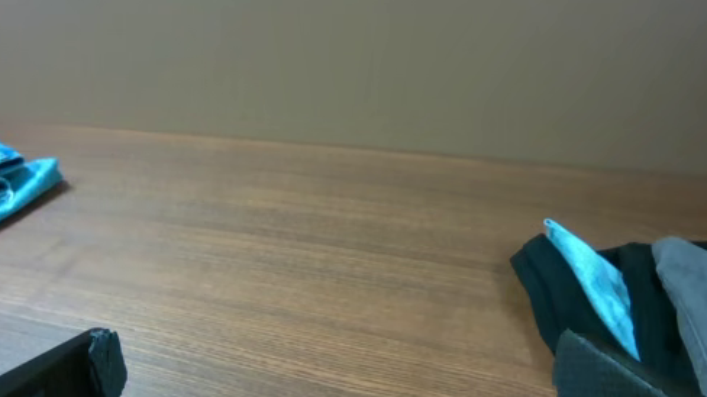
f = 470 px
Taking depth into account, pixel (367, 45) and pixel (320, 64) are 7 centimetres apart.
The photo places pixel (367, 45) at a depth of 57 centimetres.
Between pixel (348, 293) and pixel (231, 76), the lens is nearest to pixel (348, 293).
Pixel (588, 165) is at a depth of 59 centimetres.
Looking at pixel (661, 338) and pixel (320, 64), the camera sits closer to pixel (661, 338).
